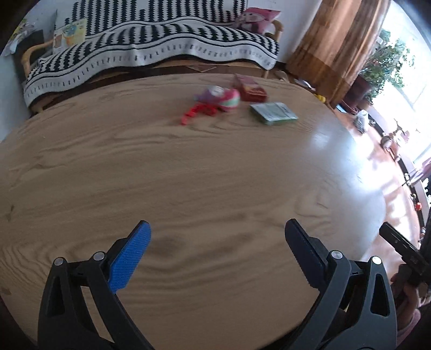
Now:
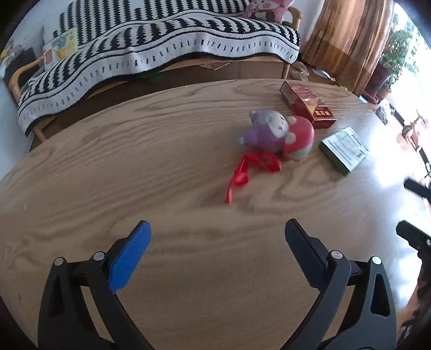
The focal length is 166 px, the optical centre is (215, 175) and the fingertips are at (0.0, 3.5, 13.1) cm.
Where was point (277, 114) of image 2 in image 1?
[217, 86]
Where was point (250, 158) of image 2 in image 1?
[198, 107]
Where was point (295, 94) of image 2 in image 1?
[239, 80]
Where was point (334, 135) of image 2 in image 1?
[264, 104]
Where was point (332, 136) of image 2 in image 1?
[261, 104]
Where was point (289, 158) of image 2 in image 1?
[222, 109]
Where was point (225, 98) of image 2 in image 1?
[194, 82]
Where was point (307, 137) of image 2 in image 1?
[231, 96]
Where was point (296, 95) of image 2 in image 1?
[240, 81]
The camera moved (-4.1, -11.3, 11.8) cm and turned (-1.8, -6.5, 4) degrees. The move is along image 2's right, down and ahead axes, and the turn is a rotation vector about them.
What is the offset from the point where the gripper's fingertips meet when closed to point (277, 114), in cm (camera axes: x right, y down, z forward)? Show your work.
Same point in image 1: (217, 86)
Lens distortion: too large to triangulate
Depth by eye ≈ 15.6 cm
Right of the camera ≈ 6.4 cm
Down from the camera ≈ -6.3 cm
Offset = (right, down, depth) − fingertips = (6.4, -6.3, 15.6) − (0.0, 3.5, 13.1) = (6.4, -9.8, 2.5) cm
Between the fingers? no
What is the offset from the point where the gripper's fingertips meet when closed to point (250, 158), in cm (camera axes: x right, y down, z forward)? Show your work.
Same point in image 1: (198, 107)
Lens distortion: too large to triangulate
Depth by eye ≈ 15.6 cm
Right of the camera = (x − centre x) × depth ÷ focal length = (250 − 215) × 15.6 ÷ 166 = 3.3 cm
Down from the camera = (y − centre y) × depth ÷ focal length = (158 − 175) × 15.6 ÷ 166 = -1.6 cm
Offset = (right, down, depth) − fingertips = (3.3, -1.6, 15.6) − (0.0, 3.5, 13.1) = (3.3, -5.1, 2.5) cm
Between the fingers? no
